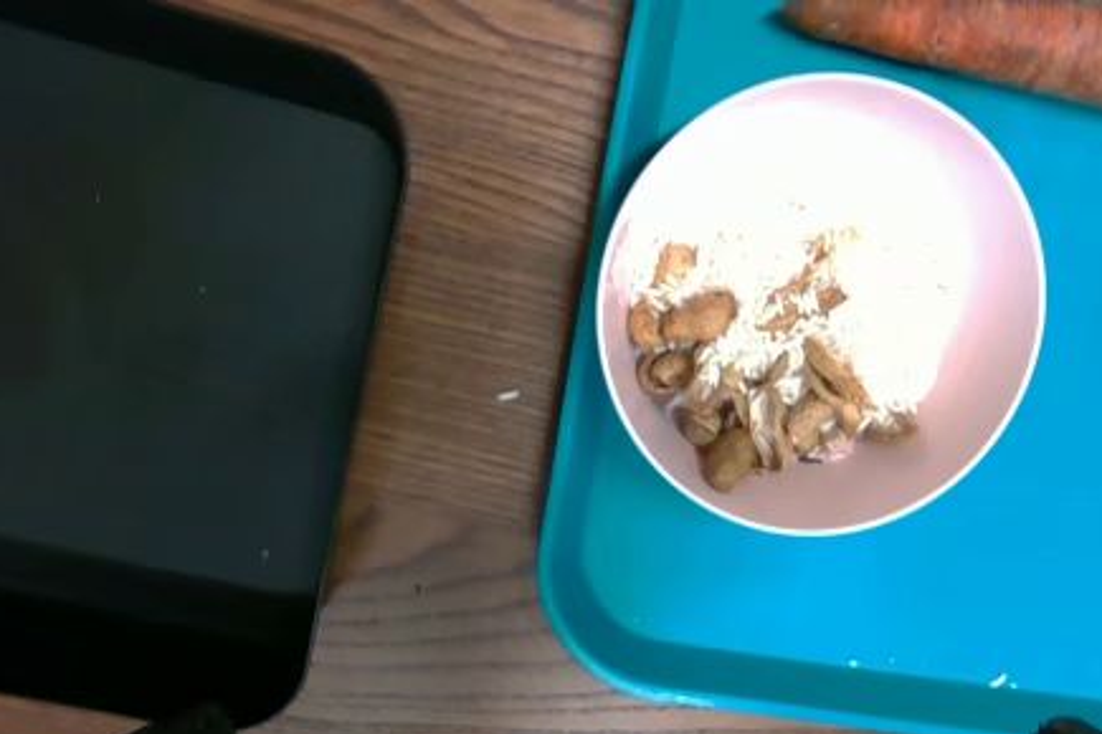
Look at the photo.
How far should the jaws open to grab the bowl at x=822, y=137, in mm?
119 millimeters
